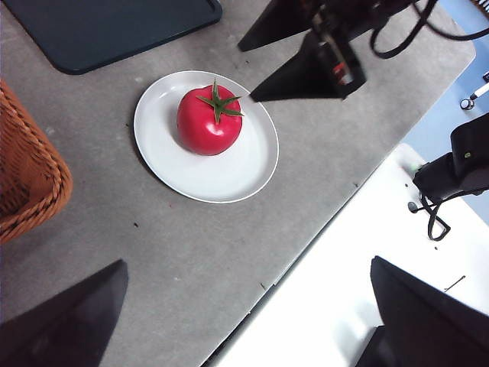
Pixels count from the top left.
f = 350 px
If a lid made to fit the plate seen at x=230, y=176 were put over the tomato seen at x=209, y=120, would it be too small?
no

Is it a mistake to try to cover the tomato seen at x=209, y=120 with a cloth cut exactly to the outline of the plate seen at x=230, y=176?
no

